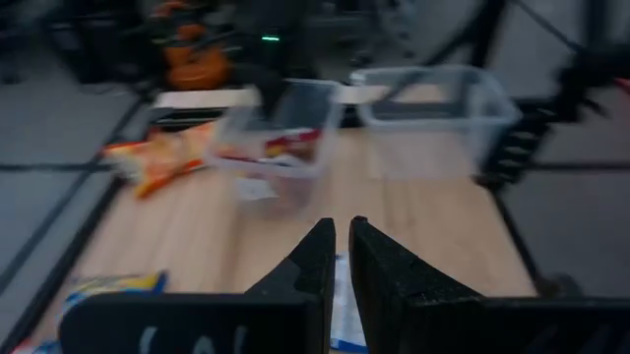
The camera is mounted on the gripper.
I want to know how far point <579, 138> is from the camera. Answer in inches. Digits only. Answer: 78.2
Is point <589, 157> more distant from the camera than 100 inches? (yes/no) Answer: No
From where this photo was taken, how far away is point <269, 38>? Answer in inches. Digits only. Answer: 18.8
Which one is more in the foreground, point <221, 242> or point <61, 189>? Answer: point <221, 242>
Tell me how far into the scene point <261, 273> sits, measured from the camera. Answer in inches. Digits only. Answer: 19.8
